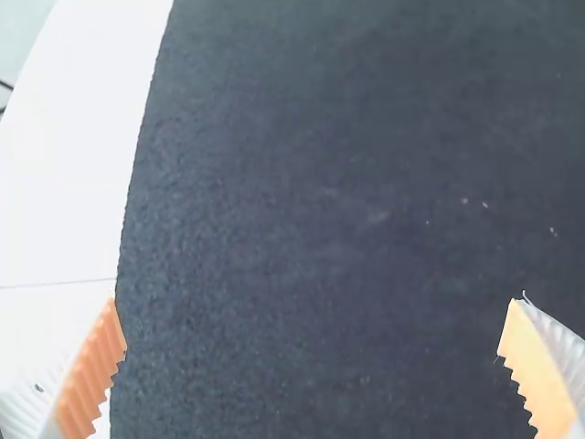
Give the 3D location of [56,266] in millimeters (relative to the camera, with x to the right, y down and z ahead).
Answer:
(-245, 36, 417)

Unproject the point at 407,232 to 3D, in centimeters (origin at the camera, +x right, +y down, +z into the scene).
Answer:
(6.9, 0.3, 37.7)

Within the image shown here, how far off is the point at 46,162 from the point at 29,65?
234 mm

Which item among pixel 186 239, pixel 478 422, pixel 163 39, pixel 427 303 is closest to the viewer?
pixel 478 422

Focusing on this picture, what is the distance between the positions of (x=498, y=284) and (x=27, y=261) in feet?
1.411

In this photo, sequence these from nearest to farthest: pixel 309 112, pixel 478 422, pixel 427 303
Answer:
pixel 478 422
pixel 427 303
pixel 309 112

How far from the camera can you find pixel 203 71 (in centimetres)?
49.6

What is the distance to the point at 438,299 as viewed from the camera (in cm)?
34.9

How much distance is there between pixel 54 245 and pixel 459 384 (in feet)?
1.246

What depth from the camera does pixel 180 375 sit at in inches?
13.72

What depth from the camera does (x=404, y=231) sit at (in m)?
0.378

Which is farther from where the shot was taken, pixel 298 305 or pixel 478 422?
pixel 298 305

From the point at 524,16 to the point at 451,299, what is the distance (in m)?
0.350

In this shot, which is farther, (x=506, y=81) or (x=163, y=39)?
(x=163, y=39)

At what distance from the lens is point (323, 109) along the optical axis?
44.5cm

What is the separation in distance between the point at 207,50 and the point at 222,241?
0.240 metres

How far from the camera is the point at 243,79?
0.480 meters

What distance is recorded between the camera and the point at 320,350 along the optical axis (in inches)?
13.57

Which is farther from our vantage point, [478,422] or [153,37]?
[153,37]

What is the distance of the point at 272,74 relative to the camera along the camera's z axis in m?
0.476

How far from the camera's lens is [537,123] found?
407mm

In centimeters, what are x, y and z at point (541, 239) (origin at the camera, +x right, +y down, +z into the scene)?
(17.6, 0.8, 35.7)

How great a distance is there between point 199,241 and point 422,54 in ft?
0.912
